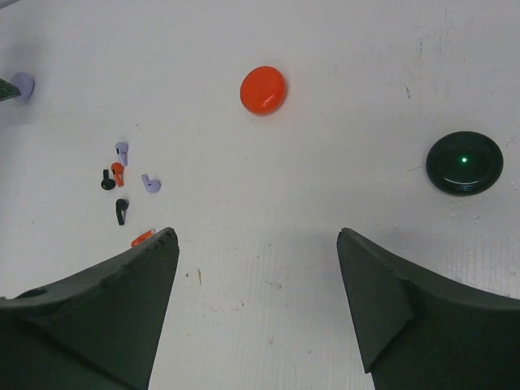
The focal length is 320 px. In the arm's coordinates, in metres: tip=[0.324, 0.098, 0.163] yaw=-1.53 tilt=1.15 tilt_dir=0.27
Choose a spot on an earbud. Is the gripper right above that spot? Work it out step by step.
Earbud: pixel (152, 186)
Going straight down, the gripper lands at: (331, 248)
Offset right in the picture ~ -0.204 m
Offset up in the picture ~ 0.075 m
Picture right, in the arm's axes = (cos(yaw), sin(yaw)) = (cos(-1.53), sin(-1.53)) = (0.041, -0.999)
Picture up, in the arm's axes = (-sin(yaw), cos(yaw)) = (0.999, 0.041)
Move = offset right * picture right + offset up * picture up = -0.204 * (0.041, -0.999) + 0.075 * (0.999, 0.041) = (0.067, 0.207) m
Goal = tip + move = (0.324, 0.098) + (0.067, 0.207) = (0.391, 0.305) m
Distance to move = sqrt(0.067**2 + 0.207**2) = 0.218 m
Lined up (within 0.02 m)? 0.218 >= 0.02, so no
